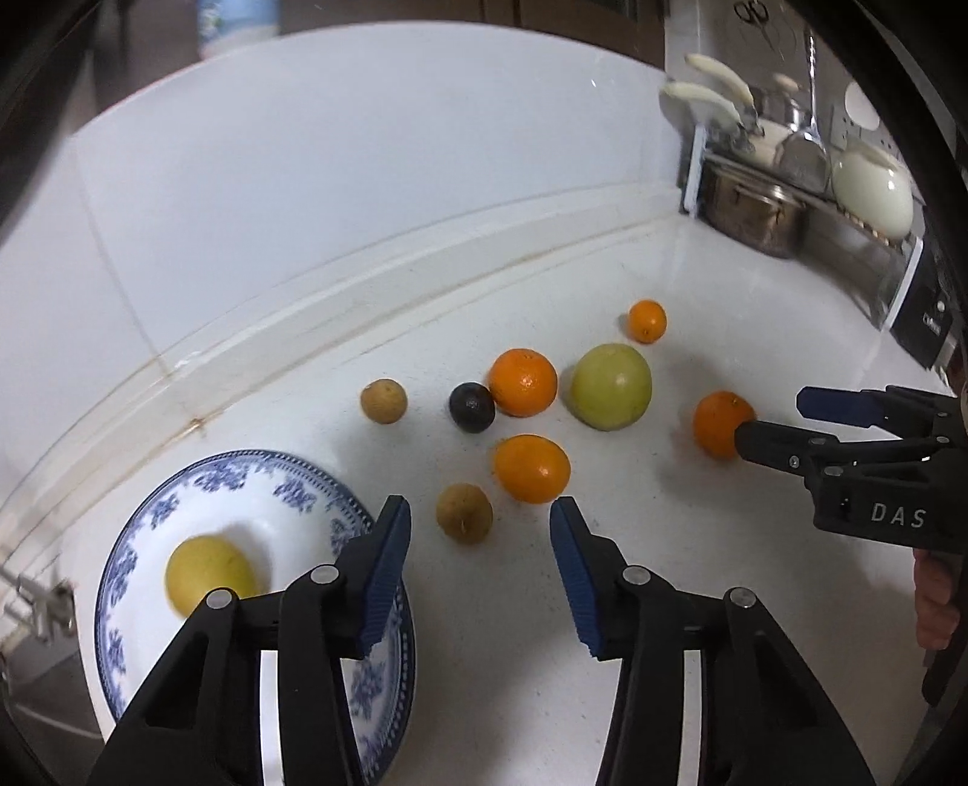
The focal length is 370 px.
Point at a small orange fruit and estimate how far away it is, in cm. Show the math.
Pixel: (532, 468)
Opposite edges: (493, 468), (570, 468)
Span in the image = 570 − 493 = 77 px
Real span ≈ 3.6 cm
Depth = focal length × real span ÷ span in the image = 370 × 3.6 ÷ 77 = 17.3 cm
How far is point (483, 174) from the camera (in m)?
0.283
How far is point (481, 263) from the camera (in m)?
0.327
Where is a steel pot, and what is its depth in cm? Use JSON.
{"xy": [754, 211], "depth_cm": 37.6}
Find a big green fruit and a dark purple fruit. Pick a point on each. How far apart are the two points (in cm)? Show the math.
Big green fruit: at (610, 396), depth ≈ 18.7 cm
Dark purple fruit: at (472, 405), depth ≈ 20.1 cm
Offset in the image plane ≈ 7.3 cm
Depth offset = 20.1 − 18.7 = 1.4 cm
Straight-line distance = √(offset in the image plane² + depth offset²) = √(7.3² + 1.4²) = 7.4 cm
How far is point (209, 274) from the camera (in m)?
0.192
